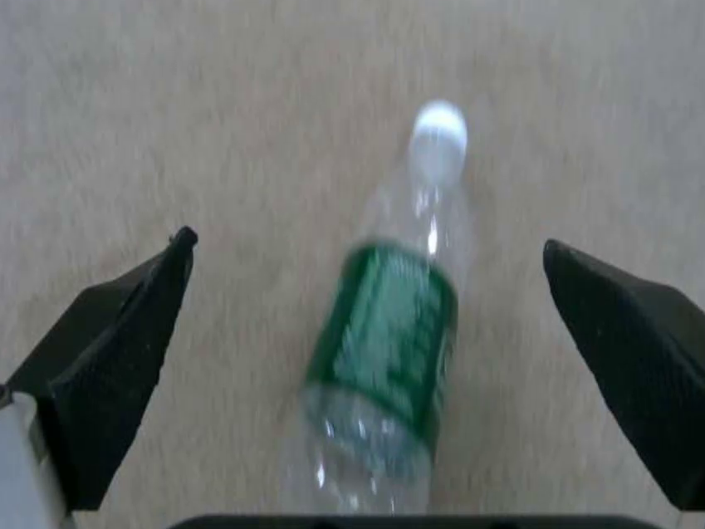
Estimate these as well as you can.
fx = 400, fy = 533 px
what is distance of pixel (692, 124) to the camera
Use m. approximately 0.233 metres
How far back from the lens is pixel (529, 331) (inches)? approximately 7.2 inches
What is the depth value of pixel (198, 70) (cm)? approximately 22.3 centimetres
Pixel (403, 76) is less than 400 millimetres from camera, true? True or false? true
